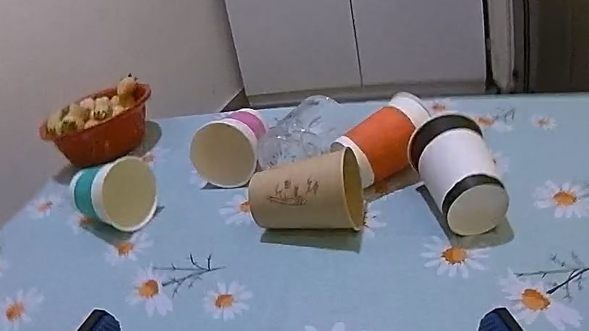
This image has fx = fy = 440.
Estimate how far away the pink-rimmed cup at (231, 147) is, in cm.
49.3
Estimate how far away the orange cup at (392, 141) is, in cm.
42.6
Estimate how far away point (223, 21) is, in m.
1.774
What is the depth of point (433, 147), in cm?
36.2
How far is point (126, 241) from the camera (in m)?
0.432
